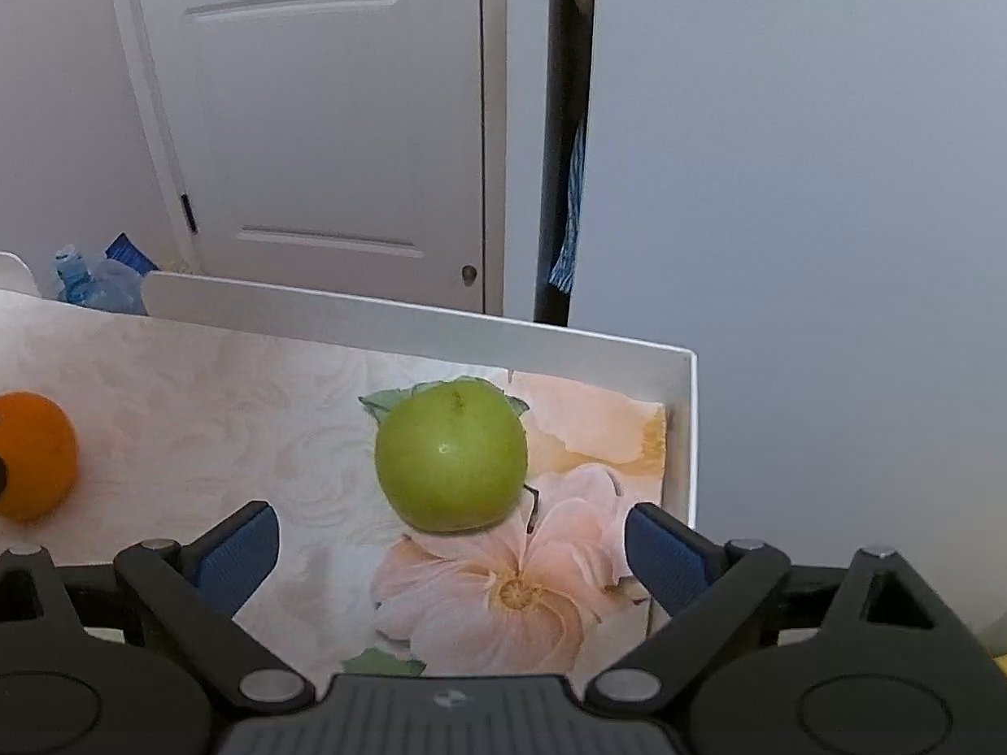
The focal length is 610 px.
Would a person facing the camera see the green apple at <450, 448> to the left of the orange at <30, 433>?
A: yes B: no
A: yes

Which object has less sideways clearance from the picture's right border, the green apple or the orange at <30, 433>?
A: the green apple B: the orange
A: the green apple

